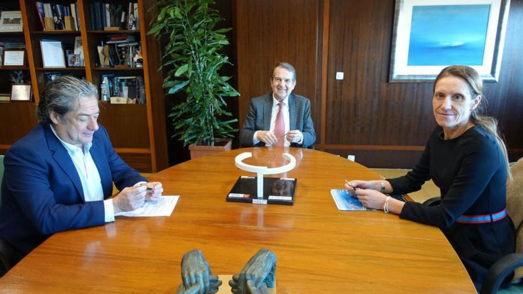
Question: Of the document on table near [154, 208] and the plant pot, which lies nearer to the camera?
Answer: the document on table

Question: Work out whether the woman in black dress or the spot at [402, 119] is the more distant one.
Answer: the spot at [402, 119]

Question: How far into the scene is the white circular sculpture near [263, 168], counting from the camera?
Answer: approx. 1.76 metres

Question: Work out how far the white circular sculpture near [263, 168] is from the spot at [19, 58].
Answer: approx. 3.67 metres

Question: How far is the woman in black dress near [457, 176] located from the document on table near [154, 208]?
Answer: approx. 1.24 metres

